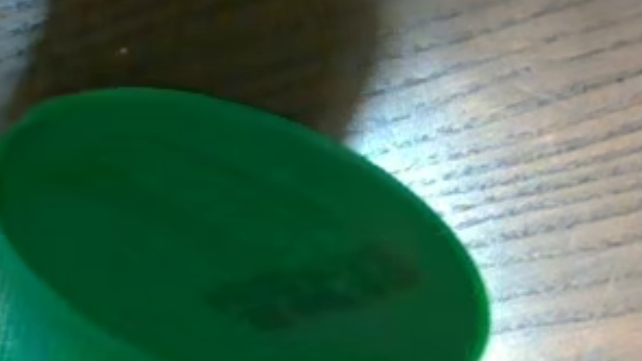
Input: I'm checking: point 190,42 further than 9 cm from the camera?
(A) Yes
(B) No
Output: (A)
